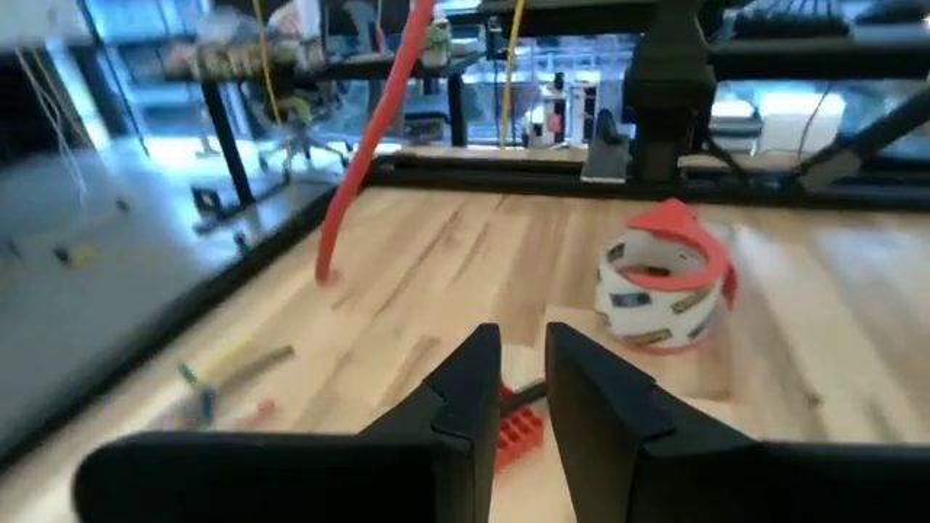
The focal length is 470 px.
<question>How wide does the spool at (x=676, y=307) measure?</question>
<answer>about 99 millimeters</answer>
